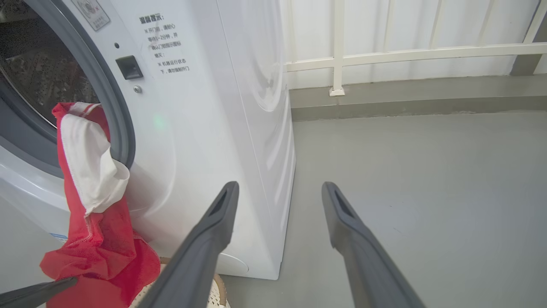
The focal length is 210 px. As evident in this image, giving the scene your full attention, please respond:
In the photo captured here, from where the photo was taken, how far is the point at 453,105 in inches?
32.32

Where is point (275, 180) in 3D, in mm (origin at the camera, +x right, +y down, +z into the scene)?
(6, 51, 406)

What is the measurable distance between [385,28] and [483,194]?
27.51 inches

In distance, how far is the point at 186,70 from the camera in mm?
179

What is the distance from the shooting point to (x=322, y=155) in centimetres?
75.6

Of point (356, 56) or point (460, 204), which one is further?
point (356, 56)

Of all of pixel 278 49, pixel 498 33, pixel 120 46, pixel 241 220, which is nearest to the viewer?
pixel 120 46

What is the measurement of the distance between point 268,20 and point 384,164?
1.804 ft

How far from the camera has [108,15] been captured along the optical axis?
0.581 ft

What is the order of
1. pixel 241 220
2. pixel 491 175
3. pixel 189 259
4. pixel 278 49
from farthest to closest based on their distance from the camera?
pixel 491 175, pixel 278 49, pixel 241 220, pixel 189 259

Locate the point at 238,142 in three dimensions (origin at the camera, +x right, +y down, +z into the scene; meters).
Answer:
(-0.038, -0.013, 0.234)

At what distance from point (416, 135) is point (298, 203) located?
53.1 cm

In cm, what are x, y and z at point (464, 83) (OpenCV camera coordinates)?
(85.9, -31.7, 89.8)

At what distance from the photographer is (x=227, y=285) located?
445 mm

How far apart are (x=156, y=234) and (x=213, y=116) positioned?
0.295 metres

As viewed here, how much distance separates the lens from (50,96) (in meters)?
0.415

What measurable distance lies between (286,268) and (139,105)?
1.375 ft

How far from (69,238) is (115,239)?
2.47 inches

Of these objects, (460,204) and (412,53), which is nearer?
(460,204)

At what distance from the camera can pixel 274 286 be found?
43.3 cm

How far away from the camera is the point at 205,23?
0.548 feet

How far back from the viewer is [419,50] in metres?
0.829

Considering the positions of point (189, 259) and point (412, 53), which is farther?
point (412, 53)
